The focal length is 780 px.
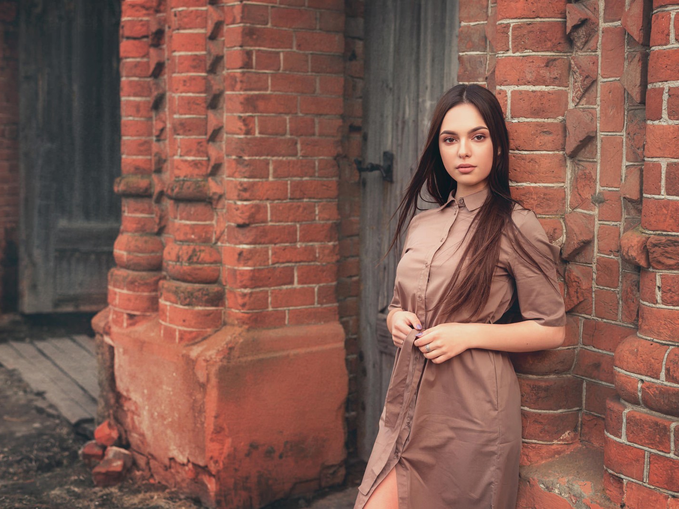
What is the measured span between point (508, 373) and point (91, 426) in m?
3.30

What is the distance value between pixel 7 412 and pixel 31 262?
2.02m

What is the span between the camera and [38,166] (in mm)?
6915

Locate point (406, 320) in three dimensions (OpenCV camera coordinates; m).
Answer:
(0.20, 0.20, 2.32)

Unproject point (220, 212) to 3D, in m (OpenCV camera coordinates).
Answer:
(-0.57, -0.20, 3.74)

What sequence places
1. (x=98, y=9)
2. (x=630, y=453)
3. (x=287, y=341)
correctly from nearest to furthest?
(x=630, y=453) → (x=287, y=341) → (x=98, y=9)

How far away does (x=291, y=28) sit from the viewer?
360cm

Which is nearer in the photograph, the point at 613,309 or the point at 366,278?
the point at 613,309

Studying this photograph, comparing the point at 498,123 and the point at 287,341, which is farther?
the point at 287,341

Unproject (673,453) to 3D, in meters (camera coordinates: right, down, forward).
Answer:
(0.88, 0.53, 2.04)

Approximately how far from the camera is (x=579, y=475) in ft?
7.62

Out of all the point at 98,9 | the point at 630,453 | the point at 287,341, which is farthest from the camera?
the point at 98,9

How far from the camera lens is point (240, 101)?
11.6 feet

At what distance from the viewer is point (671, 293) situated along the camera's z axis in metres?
2.04

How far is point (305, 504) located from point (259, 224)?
4.53 ft

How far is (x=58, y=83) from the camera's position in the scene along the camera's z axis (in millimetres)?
6813

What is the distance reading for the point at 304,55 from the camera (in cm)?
364

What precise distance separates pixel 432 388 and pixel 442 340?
17 centimetres

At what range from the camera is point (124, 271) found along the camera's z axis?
4187 mm

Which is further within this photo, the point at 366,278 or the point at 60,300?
the point at 60,300

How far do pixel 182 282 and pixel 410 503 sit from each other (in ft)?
6.44

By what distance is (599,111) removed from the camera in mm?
2308

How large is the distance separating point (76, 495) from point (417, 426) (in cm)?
239
